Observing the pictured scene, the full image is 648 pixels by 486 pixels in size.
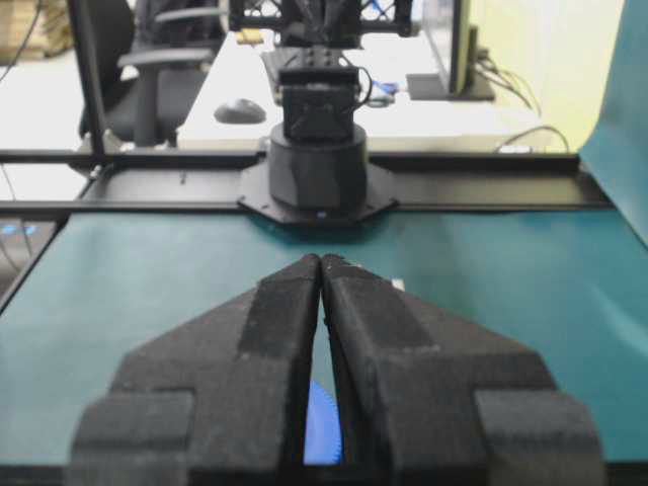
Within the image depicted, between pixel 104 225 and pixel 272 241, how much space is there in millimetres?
202

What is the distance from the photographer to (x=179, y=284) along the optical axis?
667 millimetres

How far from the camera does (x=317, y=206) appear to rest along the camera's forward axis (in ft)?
2.468

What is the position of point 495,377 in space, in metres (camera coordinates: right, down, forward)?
(0.023, 0.017, 0.087)

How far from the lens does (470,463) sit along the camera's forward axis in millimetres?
77

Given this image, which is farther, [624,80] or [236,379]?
[624,80]

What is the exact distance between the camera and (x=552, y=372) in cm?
55.7

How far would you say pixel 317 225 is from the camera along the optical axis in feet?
2.453

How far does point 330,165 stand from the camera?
0.723 m

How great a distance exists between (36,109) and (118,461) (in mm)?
3007

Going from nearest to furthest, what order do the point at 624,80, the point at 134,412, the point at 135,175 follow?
1. the point at 134,412
2. the point at 624,80
3. the point at 135,175

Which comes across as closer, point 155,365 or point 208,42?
point 155,365

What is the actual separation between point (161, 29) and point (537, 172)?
151.7cm

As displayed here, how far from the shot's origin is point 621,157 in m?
0.803

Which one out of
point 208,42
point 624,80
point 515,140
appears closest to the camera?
point 624,80

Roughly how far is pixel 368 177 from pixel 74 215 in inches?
14.28

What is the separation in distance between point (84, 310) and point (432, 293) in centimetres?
33.8

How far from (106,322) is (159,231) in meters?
0.172

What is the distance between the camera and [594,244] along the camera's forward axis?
2.427ft

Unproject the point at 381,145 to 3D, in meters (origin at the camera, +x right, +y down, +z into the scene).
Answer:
(0.097, -0.170, 1.045)

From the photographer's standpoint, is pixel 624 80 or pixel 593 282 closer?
pixel 593 282

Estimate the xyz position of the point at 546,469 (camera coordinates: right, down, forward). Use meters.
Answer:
(0.027, 0.025, 0.077)

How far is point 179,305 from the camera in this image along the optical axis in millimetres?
636
